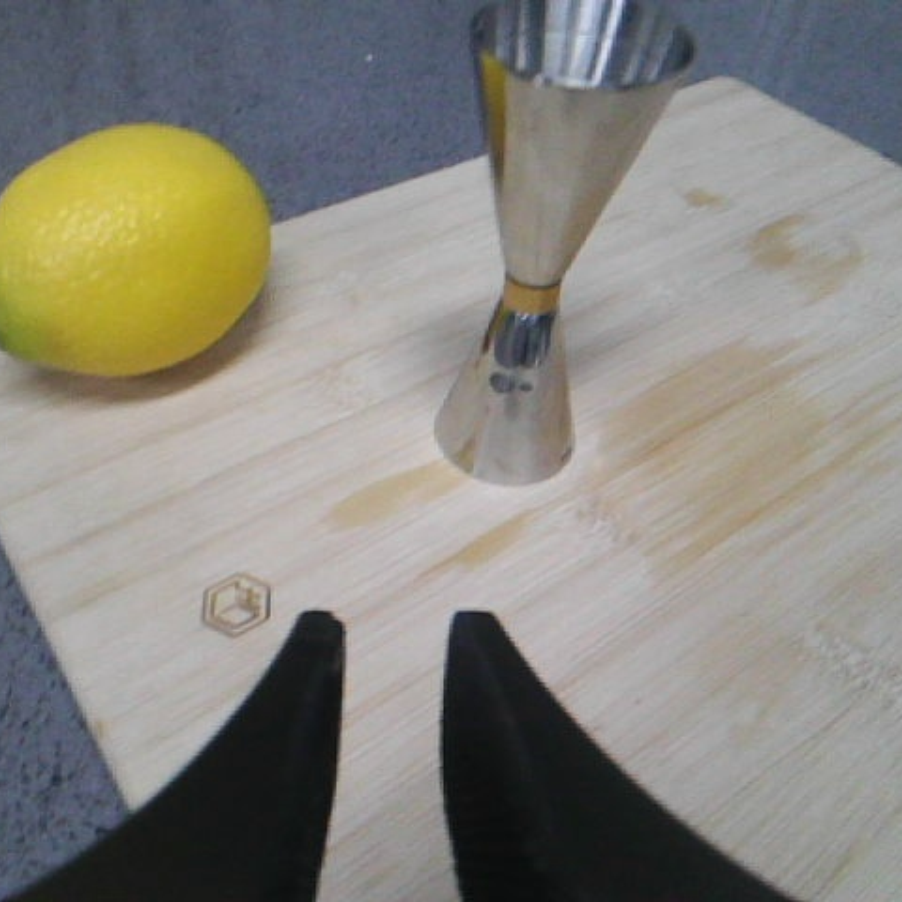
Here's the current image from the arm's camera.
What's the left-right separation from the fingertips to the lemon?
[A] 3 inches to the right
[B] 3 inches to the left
[B] 3 inches to the left
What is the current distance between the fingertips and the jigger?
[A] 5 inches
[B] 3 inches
[A] 5 inches
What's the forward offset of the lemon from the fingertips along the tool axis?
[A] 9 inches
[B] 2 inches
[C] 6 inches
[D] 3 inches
[C] 6 inches
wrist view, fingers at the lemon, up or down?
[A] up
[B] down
[A] up
